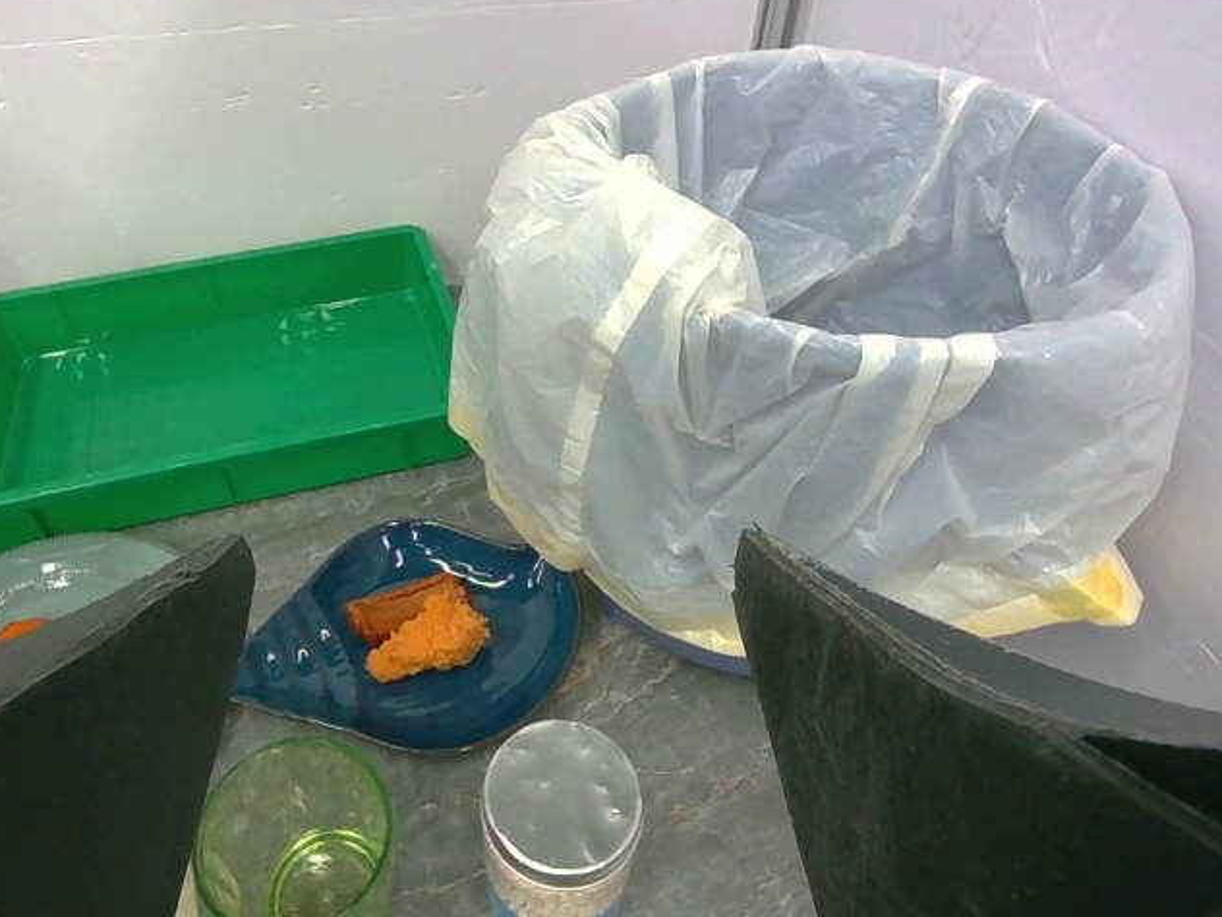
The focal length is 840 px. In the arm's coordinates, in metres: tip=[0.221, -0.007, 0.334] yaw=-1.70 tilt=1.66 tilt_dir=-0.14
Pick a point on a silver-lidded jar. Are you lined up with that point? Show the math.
Silver-lidded jar: at (559, 801)
Where the gripper would land if lowered straight down: below the image
Gap right in the image ≈ 0.018 m
Gap up in the image ≈ 0.027 m
Image right, in the arm's axes = (cos(yaw), sin(yaw)) = (cos(-1.70), sin(-1.70)) = (-0.129, -0.992)
Image up, in the arm's axes = (-sin(yaw), cos(yaw)) = (0.992, -0.129)
Move = gap right · image right + gap up · image up = 0.018 · (-0.129, -0.992) + 0.027 · (0.992, -0.129) = (0.024, -0.021) m
New position = tip + move = (0.221, -0.007) + (0.024, -0.021) = (0.245, -0.028) m
Length of the move = √(0.024² + (-0.021)²) = 0.032 m
Lined up (within 0.02 m)? 0.032 ≥ 0.02, so no
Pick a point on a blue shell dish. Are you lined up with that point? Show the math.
Blue shell dish: at (441, 712)
Where the gripper would land if lowered straight down: below the image
Gap right in the image ≈ -0.040 m
Gap up in the image ≈ 0.132 m
Image right, in the arm's axes = (cos(yaw), sin(yaw)) = (cos(-1.70), sin(-1.70)) = (-0.129, -0.992)
Image up, in the arm's axes = (-sin(yaw), cos(yaw)) = (0.992, -0.129)
Move = gap right · image right + gap up · image up = -0.040 · (-0.129, -0.992) + 0.132 · (0.992, -0.129) = (0.136, 0.023) m
New position = tip + move = (0.221, -0.007) + (0.136, 0.023) = (0.357, 0.016) m
Length of the move = √(0.136² + 0.023²) = 0.138 m
Lined up (within 0.02 m)? 0.138 ≥ 0.02, so no
